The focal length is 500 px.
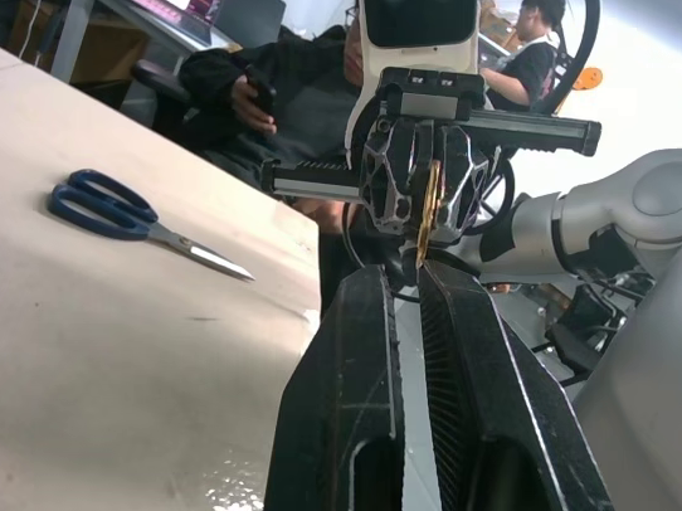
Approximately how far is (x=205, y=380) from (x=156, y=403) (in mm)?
41

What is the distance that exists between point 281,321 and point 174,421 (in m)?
0.156

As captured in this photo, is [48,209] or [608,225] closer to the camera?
[608,225]

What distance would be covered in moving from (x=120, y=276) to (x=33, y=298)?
68 millimetres

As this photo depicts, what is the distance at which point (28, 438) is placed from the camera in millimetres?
234

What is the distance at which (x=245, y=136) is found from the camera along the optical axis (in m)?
1.043

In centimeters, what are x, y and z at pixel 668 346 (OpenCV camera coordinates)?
(15.5, 4.3, 22.8)

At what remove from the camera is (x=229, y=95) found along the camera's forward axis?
997mm

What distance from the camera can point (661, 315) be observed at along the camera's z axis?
0.782 ft

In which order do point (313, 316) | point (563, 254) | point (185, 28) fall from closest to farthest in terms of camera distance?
point (563, 254)
point (313, 316)
point (185, 28)

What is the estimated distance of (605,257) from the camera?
0.979ft

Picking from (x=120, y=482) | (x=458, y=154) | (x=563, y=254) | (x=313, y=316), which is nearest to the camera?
(x=458, y=154)

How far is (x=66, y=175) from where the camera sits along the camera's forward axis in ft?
1.406

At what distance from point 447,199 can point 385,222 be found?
0.021m

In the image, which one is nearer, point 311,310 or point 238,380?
point 238,380

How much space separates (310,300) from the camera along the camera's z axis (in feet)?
1.614

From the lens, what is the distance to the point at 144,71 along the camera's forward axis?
964 millimetres

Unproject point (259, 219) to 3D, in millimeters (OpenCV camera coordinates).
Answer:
(-95, -42, 583)

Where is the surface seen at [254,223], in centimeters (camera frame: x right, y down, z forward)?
(-9.8, -3.7, 57.0)

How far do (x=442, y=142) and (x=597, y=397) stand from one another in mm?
178

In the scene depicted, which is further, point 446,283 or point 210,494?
point 210,494

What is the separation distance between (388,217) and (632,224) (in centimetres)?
19.8

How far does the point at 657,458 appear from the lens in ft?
0.688
